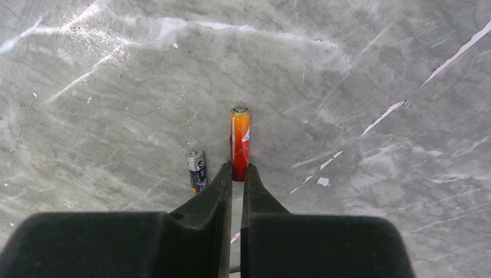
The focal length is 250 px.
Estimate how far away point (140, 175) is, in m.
0.16
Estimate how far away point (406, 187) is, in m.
0.16
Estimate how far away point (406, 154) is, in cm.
14.6
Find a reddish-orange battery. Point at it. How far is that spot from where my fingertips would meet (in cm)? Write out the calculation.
Where the fingertips would meet: pixel (240, 169), depth ≈ 14.9 cm
Reddish-orange battery: pixel (239, 113), depth ≈ 12.9 cm
Forward = object depth - fingertip depth = 12.9 - 14.9 = -2.0 cm
Right of the fingertips ≈ 0.0 cm
Down from the fingertips ≈ -3.1 cm
Total distance = √(forward² + right² + down²) = √((-2.0)² + 0.0² + (-3.1)²) = 3.7 cm
